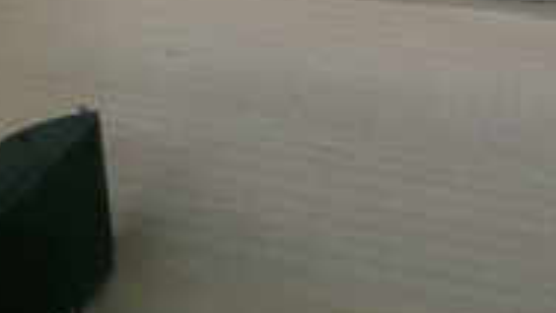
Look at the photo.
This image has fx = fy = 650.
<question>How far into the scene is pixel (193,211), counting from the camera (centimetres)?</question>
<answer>About 10.6 cm.</answer>
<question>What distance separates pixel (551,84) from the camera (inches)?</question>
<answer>The depth is 4.3 in.</answer>
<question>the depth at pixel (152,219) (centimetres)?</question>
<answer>Roughly 10.6 cm from the viewpoint.</answer>
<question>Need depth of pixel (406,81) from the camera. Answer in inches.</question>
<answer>It's roughly 4.4 in from the lens.</answer>
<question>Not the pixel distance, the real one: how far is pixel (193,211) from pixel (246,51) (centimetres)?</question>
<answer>3.0 cm or so.</answer>
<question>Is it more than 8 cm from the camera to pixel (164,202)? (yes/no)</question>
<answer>Yes</answer>
